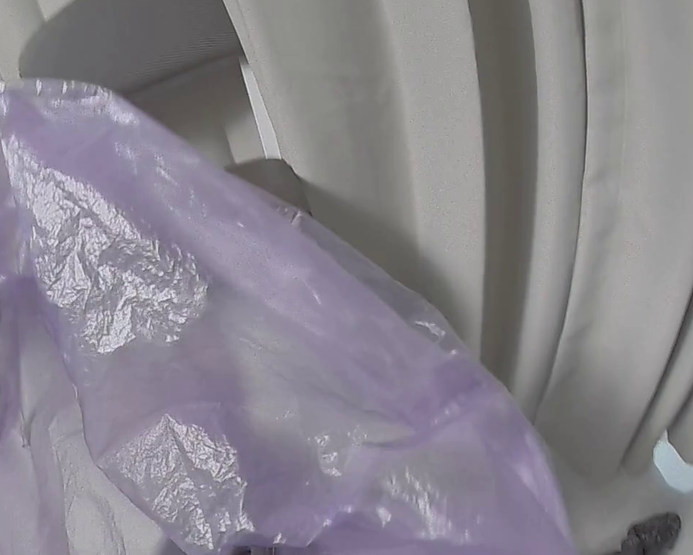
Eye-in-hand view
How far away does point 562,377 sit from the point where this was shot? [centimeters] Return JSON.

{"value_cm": 44.2}

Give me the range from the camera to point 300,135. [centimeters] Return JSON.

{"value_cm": 45.3}

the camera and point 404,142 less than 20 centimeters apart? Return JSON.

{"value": false}

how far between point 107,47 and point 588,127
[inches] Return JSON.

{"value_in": 25.1}

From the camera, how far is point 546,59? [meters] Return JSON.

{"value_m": 0.305}

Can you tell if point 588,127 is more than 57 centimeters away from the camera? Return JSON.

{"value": false}

